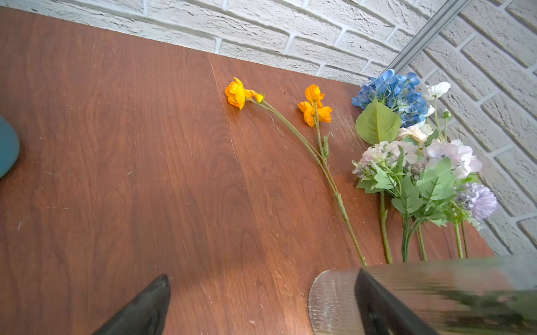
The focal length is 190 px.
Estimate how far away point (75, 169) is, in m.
0.20
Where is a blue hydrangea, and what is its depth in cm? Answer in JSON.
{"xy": [392, 87], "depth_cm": 48.3}
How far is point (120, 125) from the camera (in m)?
0.25
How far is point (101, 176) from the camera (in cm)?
21.1
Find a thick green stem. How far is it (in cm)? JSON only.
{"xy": [383, 213], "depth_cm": 35.4}
